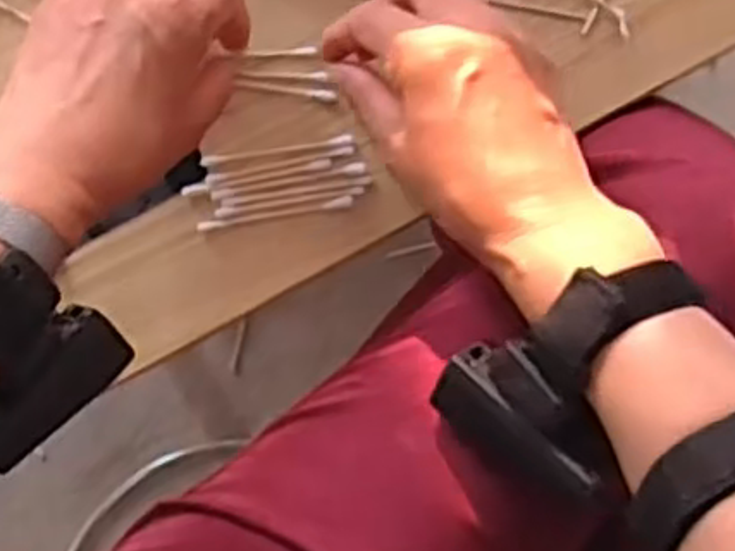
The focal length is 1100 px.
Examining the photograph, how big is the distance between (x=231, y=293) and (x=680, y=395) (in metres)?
0.217

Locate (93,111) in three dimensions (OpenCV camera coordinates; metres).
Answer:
(-0.104, -0.062, 0.409)

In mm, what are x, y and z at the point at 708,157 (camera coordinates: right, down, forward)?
(157, -55, 523)

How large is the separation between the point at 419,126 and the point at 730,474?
0.553 ft

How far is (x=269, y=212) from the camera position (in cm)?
52.2

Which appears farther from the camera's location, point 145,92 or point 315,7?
point 315,7

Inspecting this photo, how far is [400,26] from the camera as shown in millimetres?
452

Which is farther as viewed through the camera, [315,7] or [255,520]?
[315,7]

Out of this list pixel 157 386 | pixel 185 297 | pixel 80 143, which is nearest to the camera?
pixel 80 143

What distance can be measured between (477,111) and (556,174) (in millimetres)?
40

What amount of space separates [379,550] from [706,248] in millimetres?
189

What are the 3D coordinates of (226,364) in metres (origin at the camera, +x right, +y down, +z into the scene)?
(-0.136, 0.085, 1.060)

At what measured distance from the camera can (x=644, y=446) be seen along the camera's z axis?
402 millimetres

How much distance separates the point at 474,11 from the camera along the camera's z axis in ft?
1.498

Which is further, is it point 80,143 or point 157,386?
point 157,386

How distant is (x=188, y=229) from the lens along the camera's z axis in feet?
1.703

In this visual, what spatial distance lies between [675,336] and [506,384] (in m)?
0.064

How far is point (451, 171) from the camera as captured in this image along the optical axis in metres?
0.432

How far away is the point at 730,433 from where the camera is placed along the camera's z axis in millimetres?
377

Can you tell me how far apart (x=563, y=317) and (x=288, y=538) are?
145 millimetres

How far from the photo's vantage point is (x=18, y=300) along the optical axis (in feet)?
1.247

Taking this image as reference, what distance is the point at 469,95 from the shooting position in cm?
43.1

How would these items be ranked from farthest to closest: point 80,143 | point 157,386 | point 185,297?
point 157,386, point 185,297, point 80,143
